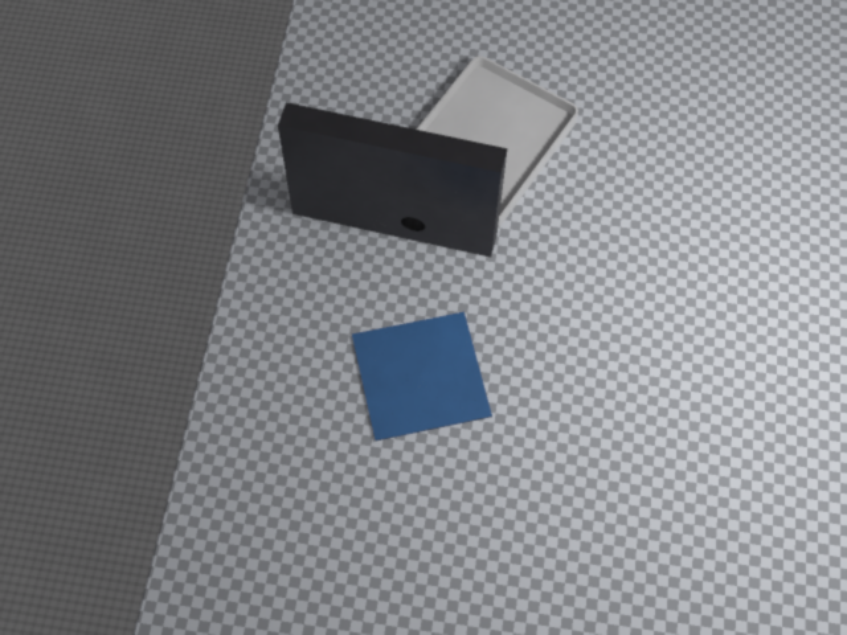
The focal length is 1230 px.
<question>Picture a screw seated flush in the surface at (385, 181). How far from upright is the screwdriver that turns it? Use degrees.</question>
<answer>90</answer>
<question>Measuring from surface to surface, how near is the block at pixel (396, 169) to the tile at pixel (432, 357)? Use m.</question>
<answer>0.064</answer>
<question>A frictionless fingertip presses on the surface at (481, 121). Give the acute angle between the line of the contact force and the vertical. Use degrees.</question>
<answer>0</answer>
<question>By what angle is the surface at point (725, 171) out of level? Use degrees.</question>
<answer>0</answer>
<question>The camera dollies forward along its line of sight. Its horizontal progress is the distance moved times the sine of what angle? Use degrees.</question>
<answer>26</answer>
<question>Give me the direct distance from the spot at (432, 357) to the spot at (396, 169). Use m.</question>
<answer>0.176</answer>
